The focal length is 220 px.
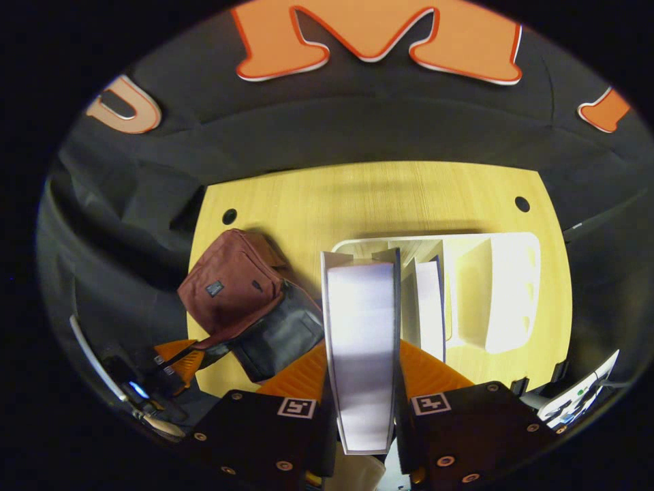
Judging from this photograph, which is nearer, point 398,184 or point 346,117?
point 346,117

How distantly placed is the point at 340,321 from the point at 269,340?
0.43 m

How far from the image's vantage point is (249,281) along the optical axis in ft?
1.42

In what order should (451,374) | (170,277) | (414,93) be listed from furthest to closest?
(170,277) → (414,93) → (451,374)

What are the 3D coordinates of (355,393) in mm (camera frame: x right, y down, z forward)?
(13, 93, 96)

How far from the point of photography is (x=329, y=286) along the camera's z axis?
108 millimetres

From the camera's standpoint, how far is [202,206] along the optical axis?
2.106 ft

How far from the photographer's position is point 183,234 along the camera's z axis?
0.65m

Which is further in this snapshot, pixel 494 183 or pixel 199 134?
pixel 494 183

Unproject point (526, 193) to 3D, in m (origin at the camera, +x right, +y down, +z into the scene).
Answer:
(0.588, -0.188, 0.432)

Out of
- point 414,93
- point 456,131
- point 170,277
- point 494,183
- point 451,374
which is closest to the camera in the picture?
point 451,374

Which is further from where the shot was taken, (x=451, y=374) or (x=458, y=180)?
(x=458, y=180)

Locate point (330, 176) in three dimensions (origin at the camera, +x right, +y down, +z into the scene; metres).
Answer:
(0.005, -0.213, 0.575)

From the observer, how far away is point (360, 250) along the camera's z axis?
1.073ft

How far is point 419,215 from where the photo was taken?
49.3 cm

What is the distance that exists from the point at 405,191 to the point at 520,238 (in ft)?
1.05

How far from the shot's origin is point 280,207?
57.6cm

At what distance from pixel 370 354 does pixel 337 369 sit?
0.068 ft

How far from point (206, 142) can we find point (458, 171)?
0.65m

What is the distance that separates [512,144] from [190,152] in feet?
2.41

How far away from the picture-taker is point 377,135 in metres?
0.38

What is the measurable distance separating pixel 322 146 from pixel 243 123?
0.605ft

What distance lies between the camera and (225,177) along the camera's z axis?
0.58m
